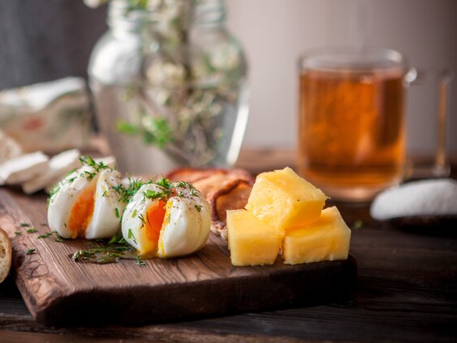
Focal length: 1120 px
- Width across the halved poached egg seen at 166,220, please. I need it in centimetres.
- Just about 5.2 cm.
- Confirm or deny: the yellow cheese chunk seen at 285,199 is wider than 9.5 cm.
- No
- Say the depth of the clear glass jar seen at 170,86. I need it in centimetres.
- Estimated at 83.9 cm.
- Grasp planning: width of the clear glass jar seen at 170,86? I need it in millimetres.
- About 118 mm.
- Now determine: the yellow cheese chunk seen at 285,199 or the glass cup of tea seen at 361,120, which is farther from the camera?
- Farther: the glass cup of tea
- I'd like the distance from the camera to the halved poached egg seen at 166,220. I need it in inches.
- About 25.9 in.
